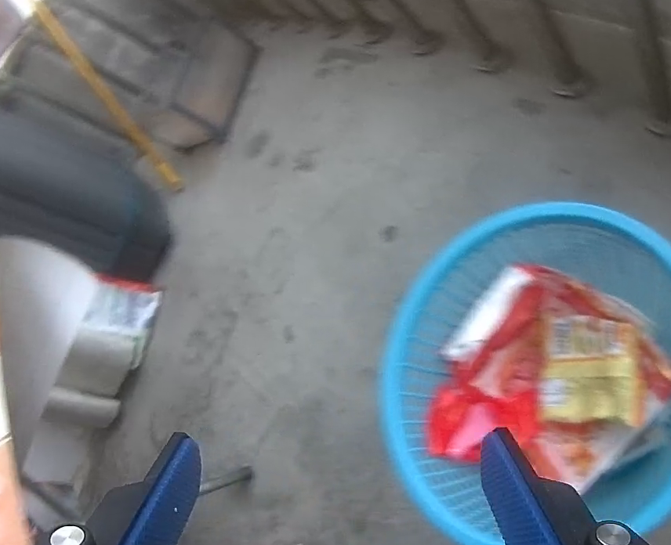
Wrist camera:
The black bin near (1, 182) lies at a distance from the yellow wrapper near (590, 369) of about 103.7 centimetres.
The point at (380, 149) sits 77.3 centimetres from the camera.
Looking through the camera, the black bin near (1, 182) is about 80.7 centimetres away.
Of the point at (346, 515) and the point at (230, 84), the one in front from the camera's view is the point at (346, 515).
